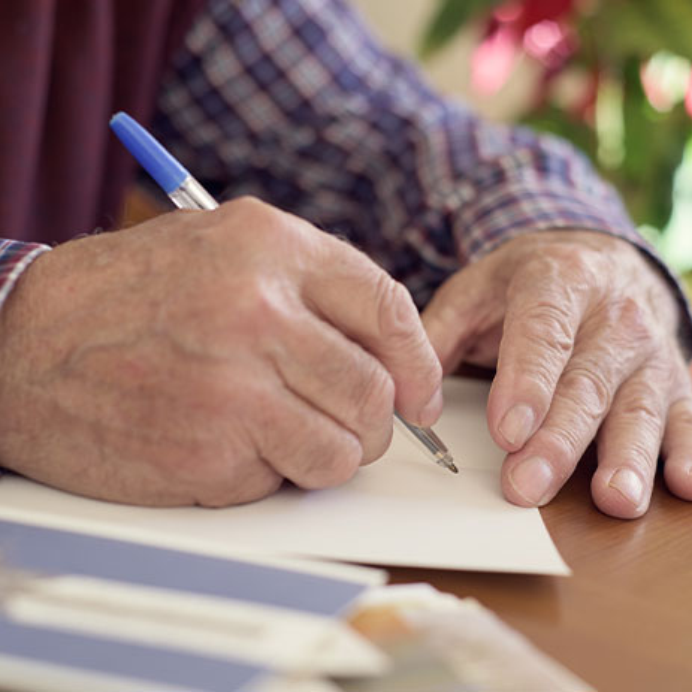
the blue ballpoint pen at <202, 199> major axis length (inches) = 5
